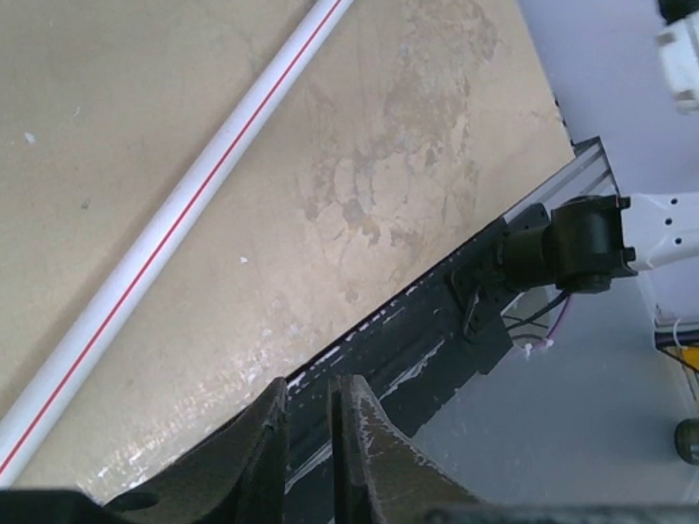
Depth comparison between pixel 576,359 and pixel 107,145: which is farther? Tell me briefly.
Of pixel 576,359 and pixel 107,145, the camera is farther from pixel 576,359.
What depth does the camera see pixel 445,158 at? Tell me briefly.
The camera sees pixel 445,158 at a depth of 61.7 cm.
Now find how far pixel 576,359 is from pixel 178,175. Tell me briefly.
Going straight from pixel 178,175 to pixel 576,359 covers 51.2 cm.
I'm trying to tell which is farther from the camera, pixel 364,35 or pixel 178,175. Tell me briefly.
In this photo, of pixel 364,35 and pixel 178,175, the more distant one is pixel 364,35.
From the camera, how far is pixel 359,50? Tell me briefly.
Pixel 359,50 lies at roughly 56.2 cm from the camera.
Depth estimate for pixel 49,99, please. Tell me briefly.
In this image, the depth of pixel 49,99 is roughly 37.9 cm.
